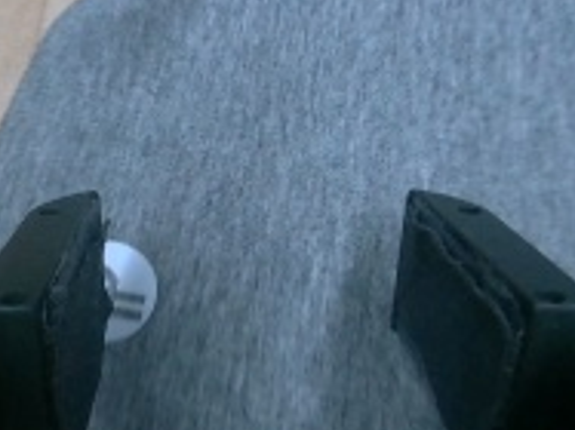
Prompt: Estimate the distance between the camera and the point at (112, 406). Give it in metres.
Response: Roughly 0.092 m.

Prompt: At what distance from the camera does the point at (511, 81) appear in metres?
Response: It's roughly 0.127 m from the lens.

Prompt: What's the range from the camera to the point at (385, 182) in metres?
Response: It's roughly 0.114 m from the lens.

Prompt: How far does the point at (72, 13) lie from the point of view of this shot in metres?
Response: The camera is 0.129 m from the point at (72, 13).

